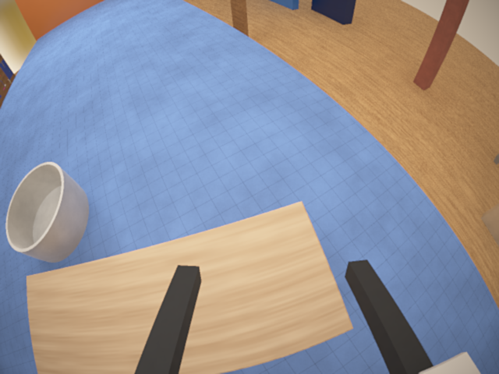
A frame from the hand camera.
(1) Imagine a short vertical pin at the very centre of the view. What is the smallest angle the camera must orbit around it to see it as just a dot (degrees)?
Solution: 29°.
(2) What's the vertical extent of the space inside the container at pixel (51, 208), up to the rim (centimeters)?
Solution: 4.3 cm.
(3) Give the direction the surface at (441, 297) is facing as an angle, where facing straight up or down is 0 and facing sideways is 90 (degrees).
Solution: 0°.
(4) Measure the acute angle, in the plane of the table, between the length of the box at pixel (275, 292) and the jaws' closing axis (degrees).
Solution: 17°.
